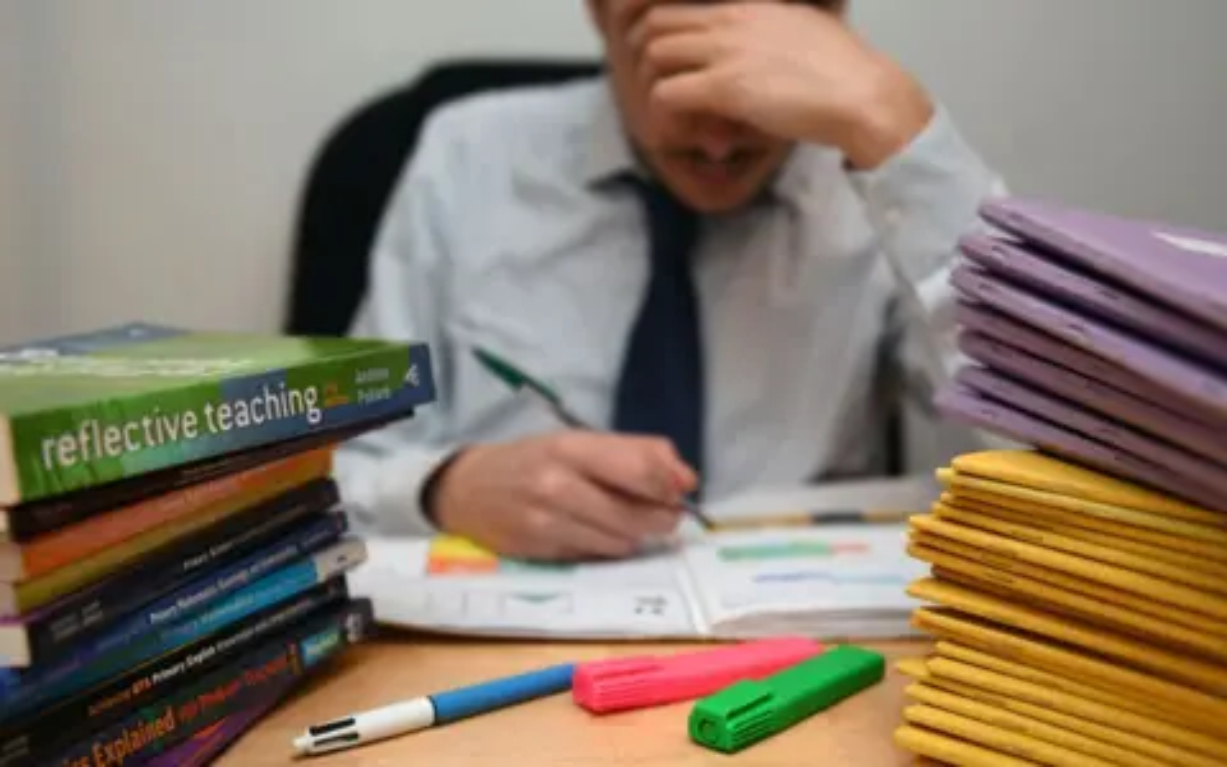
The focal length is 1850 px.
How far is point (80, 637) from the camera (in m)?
0.661
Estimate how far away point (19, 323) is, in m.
1.233
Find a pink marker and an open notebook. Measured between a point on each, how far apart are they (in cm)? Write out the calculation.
Pink marker: at (681, 673), depth ≈ 75.9 cm
Open notebook: at (658, 586), depth ≈ 87.5 cm
Offset in the image plane ≈ 2.4 cm
Depth offset = 87.5 - 75.9 = 11.6 cm
Distance = √(offset in the image plane² + depth offset²) = √(2.4² + 11.6²) = 11.8 cm
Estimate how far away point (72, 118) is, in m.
1.258
